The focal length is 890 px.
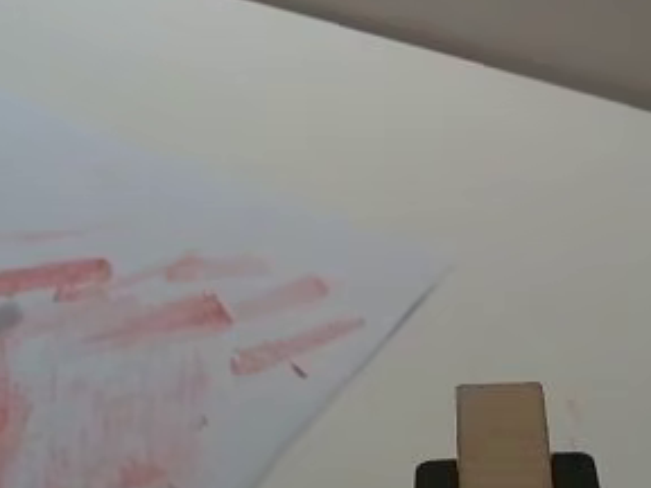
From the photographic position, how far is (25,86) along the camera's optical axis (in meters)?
0.41

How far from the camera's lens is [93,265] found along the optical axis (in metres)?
0.31

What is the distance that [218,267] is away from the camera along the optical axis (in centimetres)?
30.4

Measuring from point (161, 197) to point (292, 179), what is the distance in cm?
4.7

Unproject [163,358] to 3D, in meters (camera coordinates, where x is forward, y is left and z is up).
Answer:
(0.274, 0.046, -0.034)

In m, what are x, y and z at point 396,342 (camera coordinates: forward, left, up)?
(0.271, -0.022, -0.030)

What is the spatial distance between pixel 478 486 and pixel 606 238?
6.51 inches

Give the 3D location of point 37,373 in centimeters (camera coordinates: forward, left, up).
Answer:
(27.5, 8.2, -3.8)

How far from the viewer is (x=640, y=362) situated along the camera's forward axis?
0.833 feet

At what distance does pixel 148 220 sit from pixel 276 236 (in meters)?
0.05

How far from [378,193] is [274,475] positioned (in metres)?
0.12

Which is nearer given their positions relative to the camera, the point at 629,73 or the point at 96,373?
the point at 96,373

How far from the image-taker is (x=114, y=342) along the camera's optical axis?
0.28 m

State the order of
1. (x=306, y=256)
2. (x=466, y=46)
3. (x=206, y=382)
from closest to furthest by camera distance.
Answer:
(x=206, y=382) → (x=306, y=256) → (x=466, y=46)

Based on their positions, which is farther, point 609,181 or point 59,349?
point 609,181

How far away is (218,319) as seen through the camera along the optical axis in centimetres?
28.5

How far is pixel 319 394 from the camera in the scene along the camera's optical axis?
0.846 feet

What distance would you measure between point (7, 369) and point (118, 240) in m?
0.06

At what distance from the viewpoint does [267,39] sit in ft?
1.41

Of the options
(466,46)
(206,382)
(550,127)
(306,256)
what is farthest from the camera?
(466,46)

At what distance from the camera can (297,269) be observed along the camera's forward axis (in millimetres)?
299

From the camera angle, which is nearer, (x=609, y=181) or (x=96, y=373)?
(x=96, y=373)

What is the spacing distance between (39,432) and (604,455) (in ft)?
0.50
